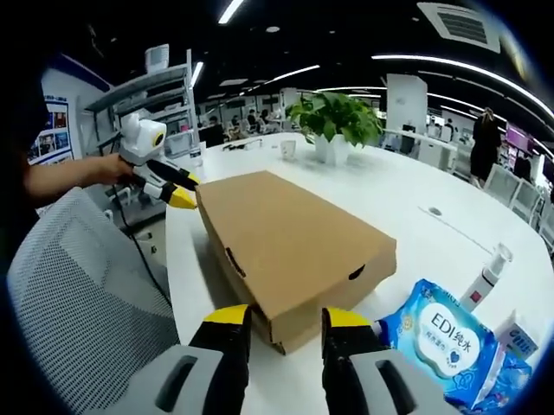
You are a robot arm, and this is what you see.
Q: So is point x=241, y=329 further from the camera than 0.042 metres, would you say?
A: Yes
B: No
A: A
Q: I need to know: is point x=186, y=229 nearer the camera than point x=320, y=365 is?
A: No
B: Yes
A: A
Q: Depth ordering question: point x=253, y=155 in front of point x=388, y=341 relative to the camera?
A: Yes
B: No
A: B
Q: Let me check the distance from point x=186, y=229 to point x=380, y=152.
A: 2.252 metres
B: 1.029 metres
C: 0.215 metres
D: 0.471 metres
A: B
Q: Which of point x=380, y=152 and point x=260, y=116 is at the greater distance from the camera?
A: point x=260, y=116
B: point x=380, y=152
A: A
